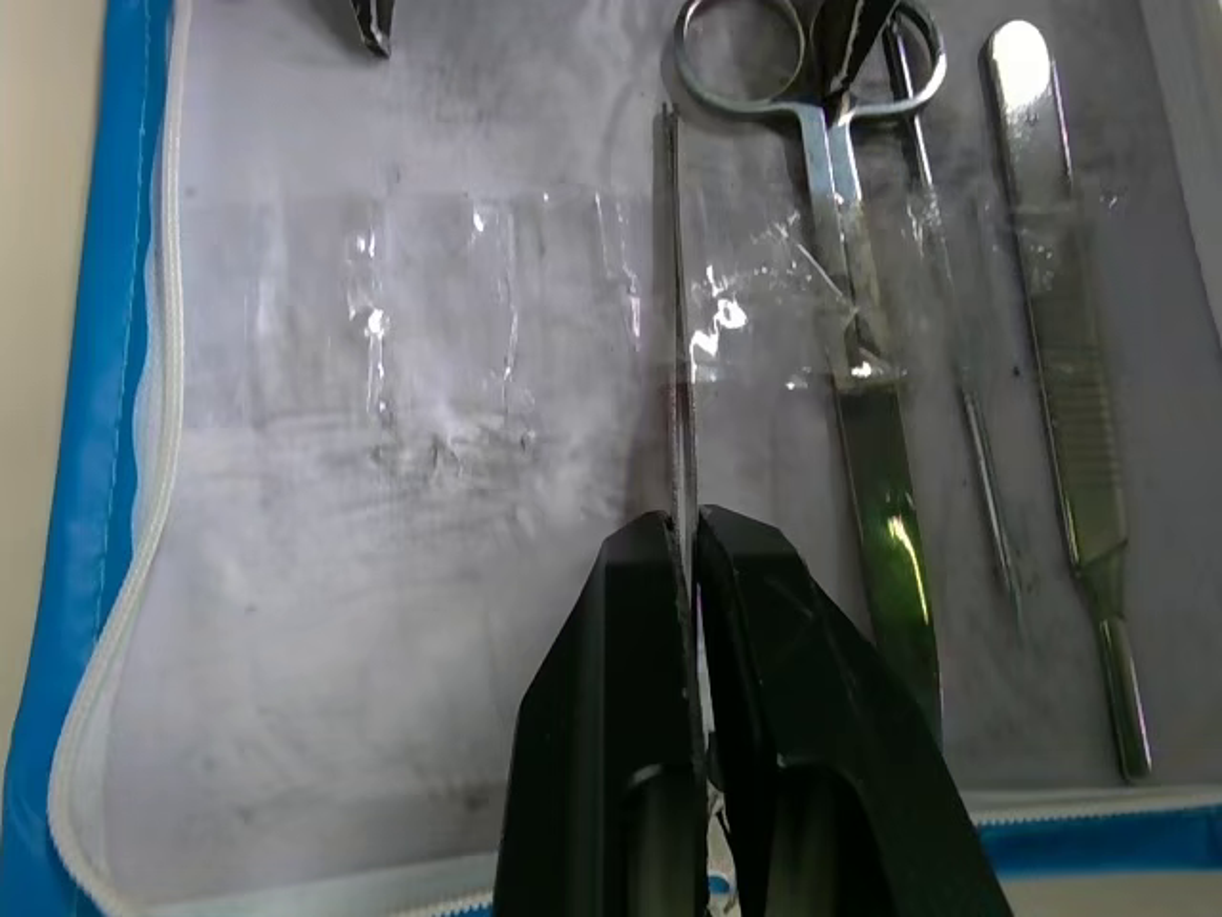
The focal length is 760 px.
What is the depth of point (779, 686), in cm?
6.4
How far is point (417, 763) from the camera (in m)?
0.101
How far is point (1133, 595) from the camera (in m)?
0.113
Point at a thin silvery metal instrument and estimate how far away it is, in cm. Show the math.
Position in the image: (1062, 314)
Opposite edges: (1042, 406), (1108, 395)
Size in pixels = √((1108 − 1042)² + (406 − 395)²) = 67 px
Real size ≈ 1.1 cm
Depth = focal length × real size ÷ size in pixels = 760 × 1.1 ÷ 67 = 12.5 cm
